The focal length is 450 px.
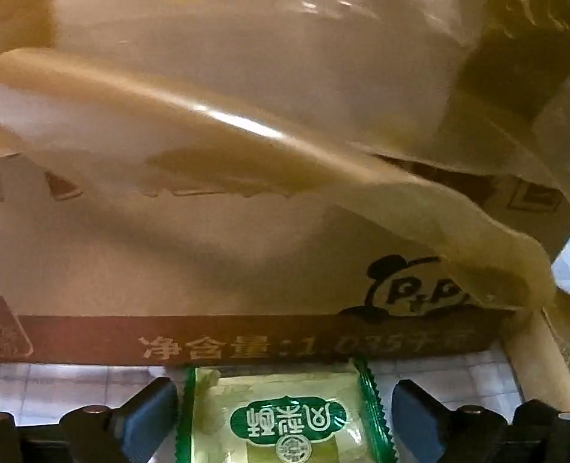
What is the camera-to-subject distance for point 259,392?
137mm

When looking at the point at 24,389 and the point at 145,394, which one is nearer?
the point at 145,394

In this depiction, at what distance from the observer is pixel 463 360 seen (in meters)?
0.17

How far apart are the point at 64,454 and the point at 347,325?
3.79 inches

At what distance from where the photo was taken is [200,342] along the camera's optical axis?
5.64 inches

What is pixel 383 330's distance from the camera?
0.493 feet

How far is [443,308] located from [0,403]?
0.16 metres

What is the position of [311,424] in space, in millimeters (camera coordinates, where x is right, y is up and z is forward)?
(8, -59, 130)

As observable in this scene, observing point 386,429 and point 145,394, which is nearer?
point 145,394

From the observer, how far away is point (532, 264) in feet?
0.33

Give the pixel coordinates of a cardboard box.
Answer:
[113,260]

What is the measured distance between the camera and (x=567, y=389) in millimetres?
133

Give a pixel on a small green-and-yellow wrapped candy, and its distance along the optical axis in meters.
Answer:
[286, 431], 0.128 meters

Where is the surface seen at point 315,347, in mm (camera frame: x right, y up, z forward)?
(11, -40, 152)

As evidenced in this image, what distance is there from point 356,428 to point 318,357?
0.03 m

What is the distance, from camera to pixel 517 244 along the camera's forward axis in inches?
3.73

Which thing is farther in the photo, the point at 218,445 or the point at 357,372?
the point at 357,372

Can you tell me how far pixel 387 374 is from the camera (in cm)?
16.1

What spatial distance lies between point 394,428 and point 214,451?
0.185 ft
